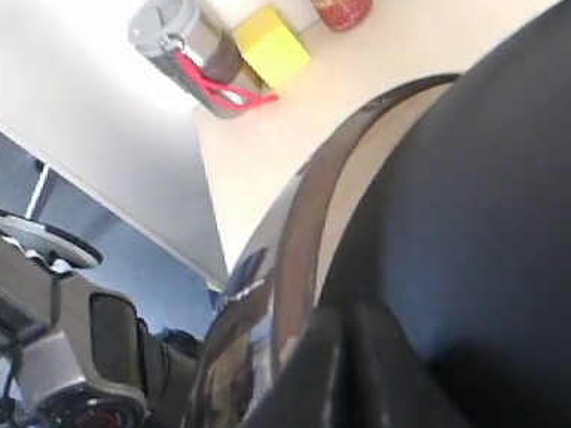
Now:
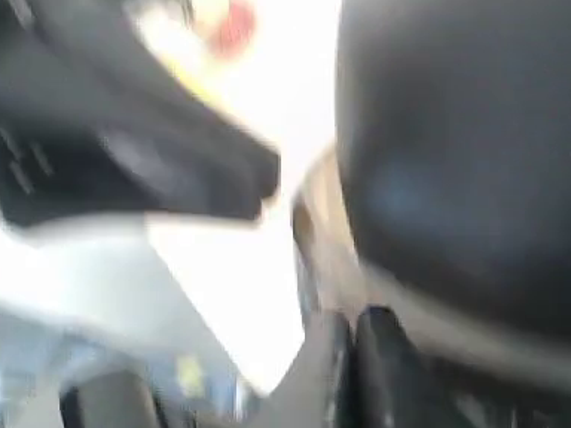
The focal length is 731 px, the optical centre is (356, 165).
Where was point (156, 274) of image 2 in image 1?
[195, 191]
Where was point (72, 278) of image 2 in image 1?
[117, 171]
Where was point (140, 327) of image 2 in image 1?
[167, 234]
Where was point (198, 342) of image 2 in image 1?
[215, 264]
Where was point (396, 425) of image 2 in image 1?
on the gripper
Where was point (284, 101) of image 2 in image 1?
[358, 79]
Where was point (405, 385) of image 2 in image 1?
on the gripper
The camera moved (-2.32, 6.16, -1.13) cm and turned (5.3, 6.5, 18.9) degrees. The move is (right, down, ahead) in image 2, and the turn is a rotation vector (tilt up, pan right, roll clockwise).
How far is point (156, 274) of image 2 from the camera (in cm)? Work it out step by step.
In image 1: (195, 191)
Lens distortion: small
Corrected for the turn = (195, 191) rotated by (-5.3, -6.5, -18.9) degrees = (134, 327)
Shift in y = 327 - 274 = 53 px
Pixels from centre = 327 - 165 = 162 px
Depth = (focal length * move down - pixels from centre * move ahead) / shift = (731 * 6.16 - 162 * (-1.13)) / 53 = (4502.96 - (-183.06)) / 53 = 4686.02 / 53 = 88.4 cm
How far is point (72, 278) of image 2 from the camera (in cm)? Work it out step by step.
In image 1: (117, 171)
Lens distortion: small
Corrected for the turn = (117, 171) rotated by (-5.3, -6.5, -18.9) degrees = (47, 335)
Shift in y = 335 - 278 = 57 px
Pixels from centre = 335 - 165 = 170 px
Depth = (focal length * move down - pixels from centre * move ahead) / shift = (731 * 6.16 - 170 * (-1.13)) / 57 = (4502.96 - (-192.1)) / 57 = 4695.06 / 57 = 82.4 cm
